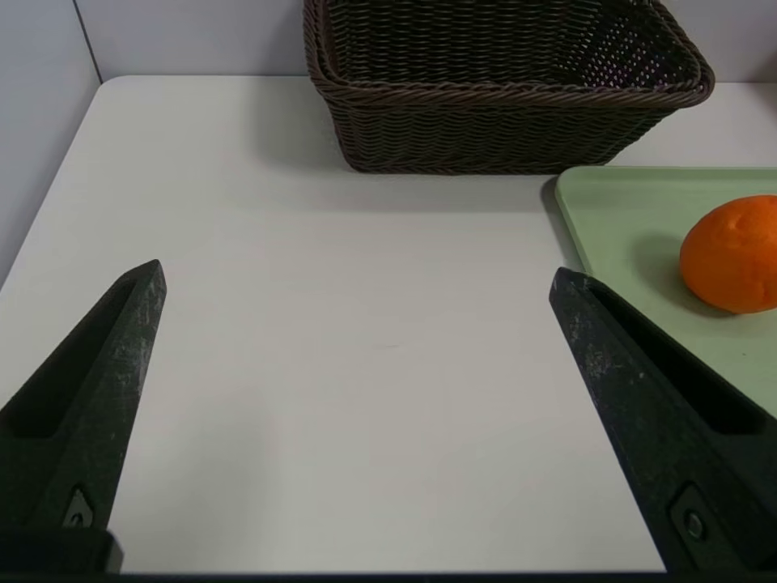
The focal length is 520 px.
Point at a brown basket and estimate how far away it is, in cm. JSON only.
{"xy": [560, 104], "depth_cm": 36.2}
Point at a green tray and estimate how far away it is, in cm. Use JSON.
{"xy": [631, 207], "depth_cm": 42.5}
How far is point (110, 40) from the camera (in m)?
0.530
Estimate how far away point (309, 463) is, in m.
0.296
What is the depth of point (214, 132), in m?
0.492
